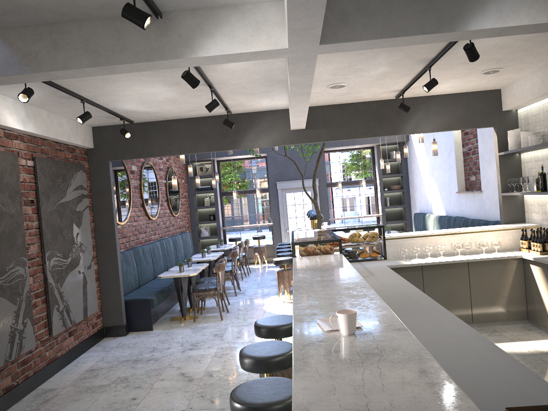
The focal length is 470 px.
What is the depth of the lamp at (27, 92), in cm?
390.8
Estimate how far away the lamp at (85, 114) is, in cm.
500.8
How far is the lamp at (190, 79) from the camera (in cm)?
385.9
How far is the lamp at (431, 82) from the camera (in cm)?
485.8
